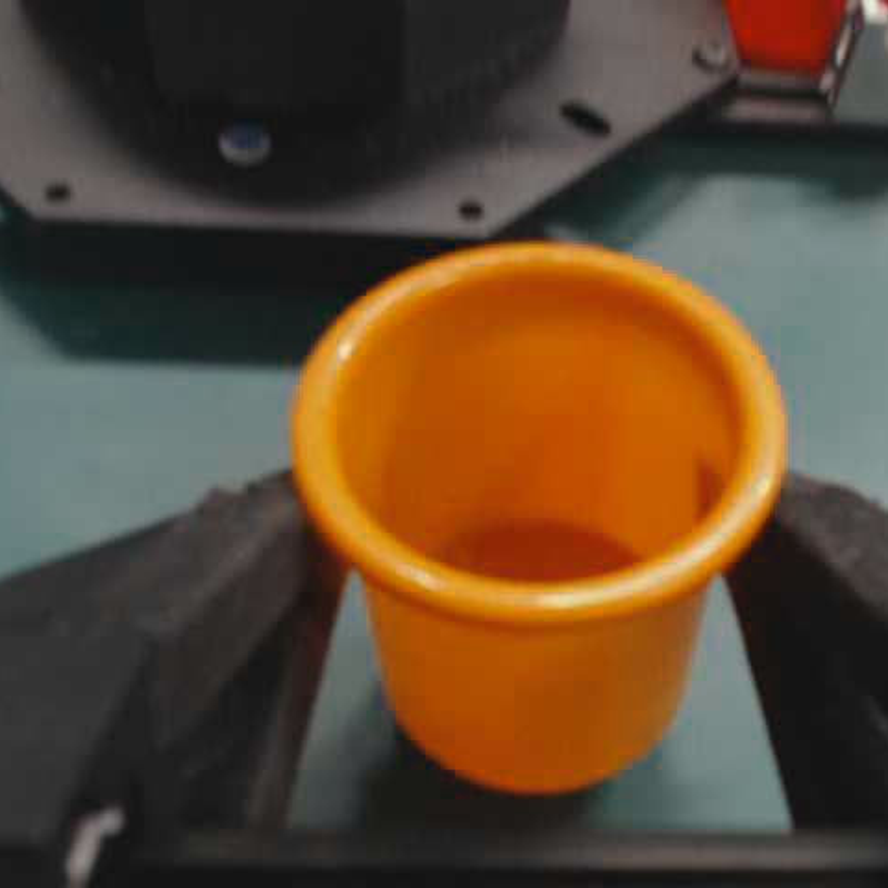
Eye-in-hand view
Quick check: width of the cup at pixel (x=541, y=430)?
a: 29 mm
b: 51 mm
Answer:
b
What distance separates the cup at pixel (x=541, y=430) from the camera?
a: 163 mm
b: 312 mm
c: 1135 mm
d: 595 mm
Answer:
a
